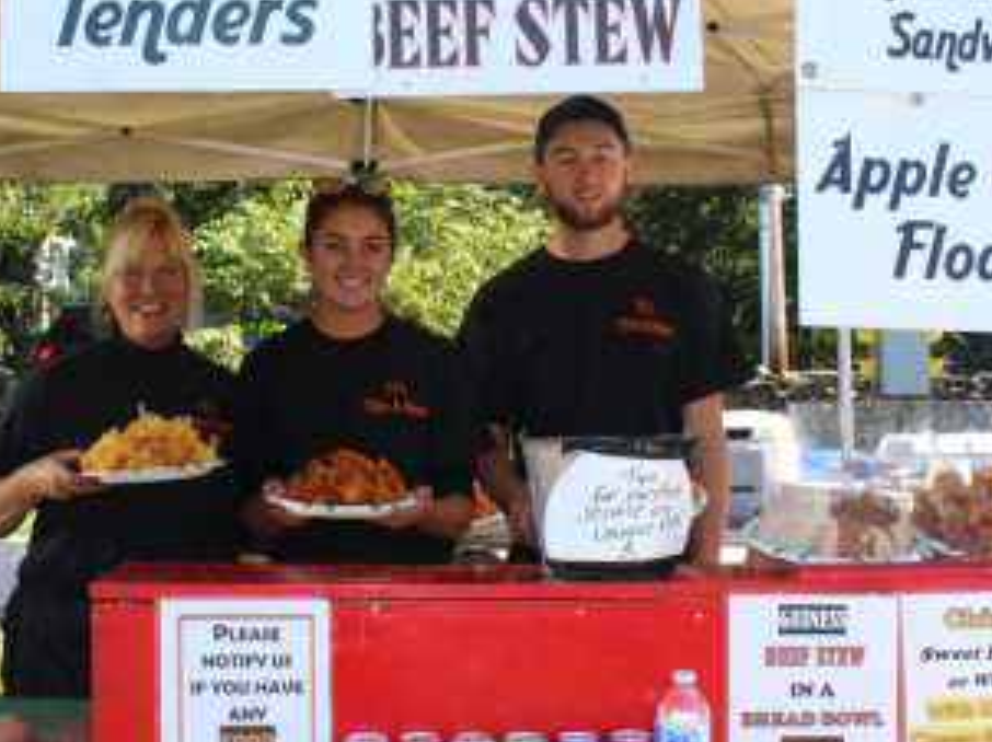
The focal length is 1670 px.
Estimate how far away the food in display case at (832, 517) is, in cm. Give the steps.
Endpoints: (751, 528), (915, 528)
Actual size: about 26.5 cm
Size in the image = 915 - 751 = 164 px
Distance = focal length * actual size / size in the image = 1670 * 26.5 / 164 = 269.8 cm
